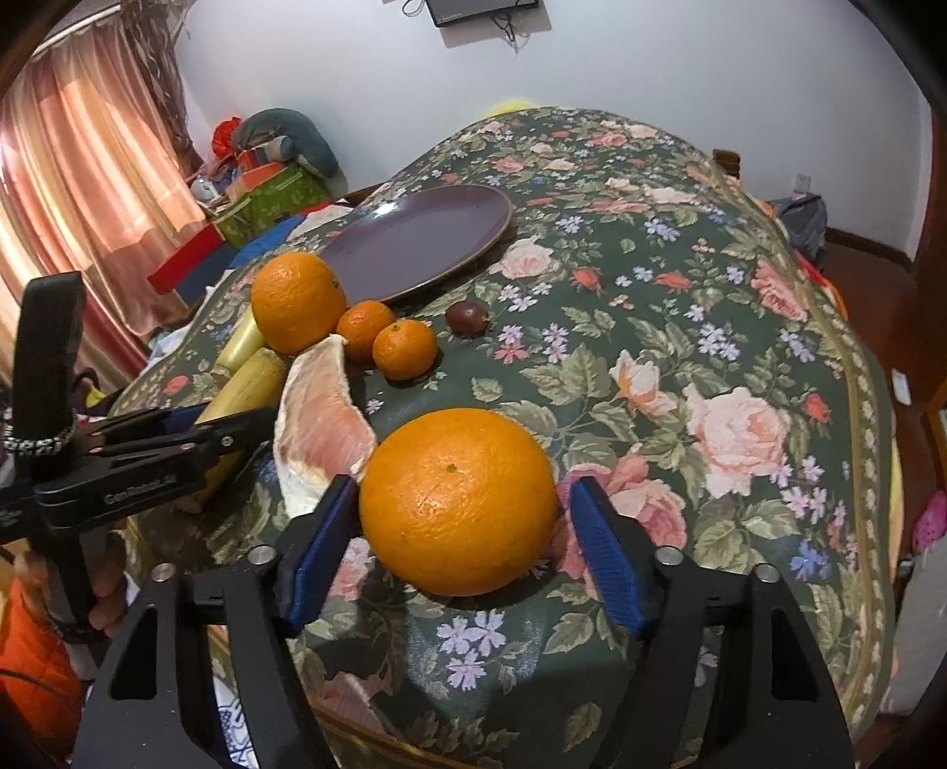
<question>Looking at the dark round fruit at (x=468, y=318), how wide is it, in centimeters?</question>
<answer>It measures about 2.3 cm.</answer>
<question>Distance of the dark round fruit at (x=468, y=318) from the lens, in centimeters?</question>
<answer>Somewhere near 19.2 cm.</answer>
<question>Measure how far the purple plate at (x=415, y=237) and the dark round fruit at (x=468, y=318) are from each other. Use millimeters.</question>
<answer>Estimated: 166 mm.</answer>
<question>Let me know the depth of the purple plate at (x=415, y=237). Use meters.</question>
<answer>Its depth is about 0.313 m.</answer>
